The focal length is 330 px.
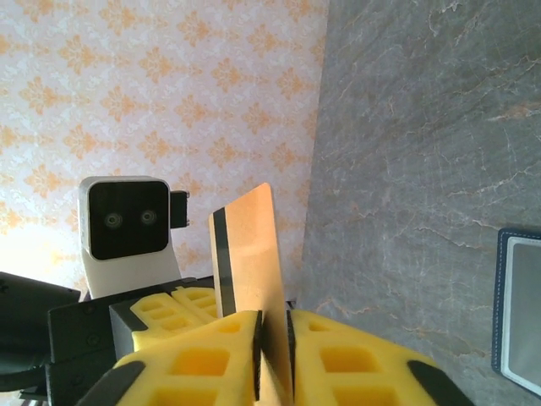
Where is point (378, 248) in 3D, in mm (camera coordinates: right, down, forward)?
(123, 57, 390)

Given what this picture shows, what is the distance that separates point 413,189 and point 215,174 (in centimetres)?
40.4

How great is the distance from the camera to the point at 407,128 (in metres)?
0.34

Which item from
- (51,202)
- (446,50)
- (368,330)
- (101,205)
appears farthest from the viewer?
(51,202)

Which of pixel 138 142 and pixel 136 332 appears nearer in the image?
pixel 136 332

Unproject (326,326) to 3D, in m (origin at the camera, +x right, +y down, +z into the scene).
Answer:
(0.013, 0.030, 0.079)

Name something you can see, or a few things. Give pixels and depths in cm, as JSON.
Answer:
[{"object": "card", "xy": [247, 245], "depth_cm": 10.2}]

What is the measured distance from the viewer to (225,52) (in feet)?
1.97

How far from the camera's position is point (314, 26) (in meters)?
0.63

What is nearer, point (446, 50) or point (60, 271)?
point (446, 50)

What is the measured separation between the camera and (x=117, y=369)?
6.1cm

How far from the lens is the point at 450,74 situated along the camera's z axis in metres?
0.29

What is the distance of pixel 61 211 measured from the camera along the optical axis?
588 millimetres

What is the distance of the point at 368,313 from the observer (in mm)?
404

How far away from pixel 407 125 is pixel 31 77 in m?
0.58

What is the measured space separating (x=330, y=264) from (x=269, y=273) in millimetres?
441

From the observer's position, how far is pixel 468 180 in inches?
10.53

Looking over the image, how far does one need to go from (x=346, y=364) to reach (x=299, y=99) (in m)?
0.62
